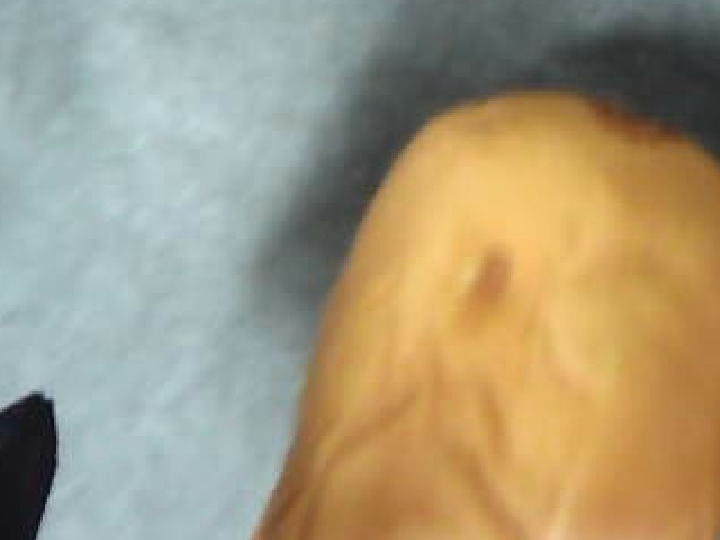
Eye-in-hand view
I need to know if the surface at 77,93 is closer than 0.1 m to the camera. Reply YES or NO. NO
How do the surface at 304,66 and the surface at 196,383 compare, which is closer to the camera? I'd say the surface at 304,66.
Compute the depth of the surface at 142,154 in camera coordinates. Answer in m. It's about 0.153 m away.
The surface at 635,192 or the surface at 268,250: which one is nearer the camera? The surface at 635,192 is nearer the lens.
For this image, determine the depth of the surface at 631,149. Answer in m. It's roughly 0.103 m from the lens.
